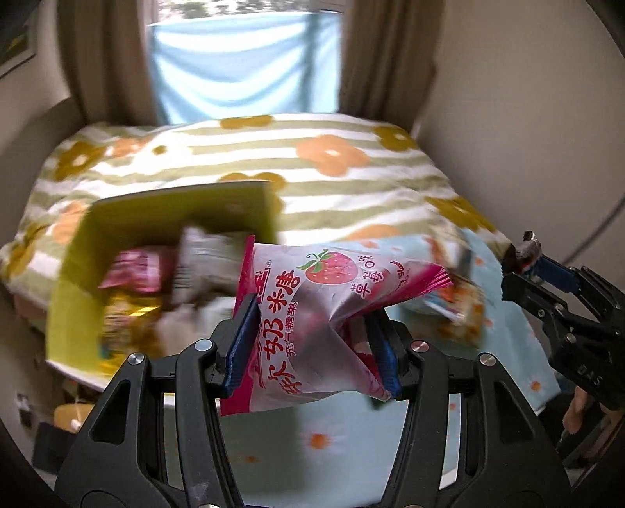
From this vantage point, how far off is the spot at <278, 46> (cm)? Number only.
99.3

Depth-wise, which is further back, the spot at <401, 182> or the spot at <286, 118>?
spot at <286, 118>

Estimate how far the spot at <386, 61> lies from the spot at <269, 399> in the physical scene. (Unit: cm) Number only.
141.3

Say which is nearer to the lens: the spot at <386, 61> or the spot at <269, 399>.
spot at <269, 399>

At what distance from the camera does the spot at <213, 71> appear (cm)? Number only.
102.2

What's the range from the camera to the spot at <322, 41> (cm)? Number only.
100.2

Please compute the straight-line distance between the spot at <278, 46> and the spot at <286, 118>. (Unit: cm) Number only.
48.8

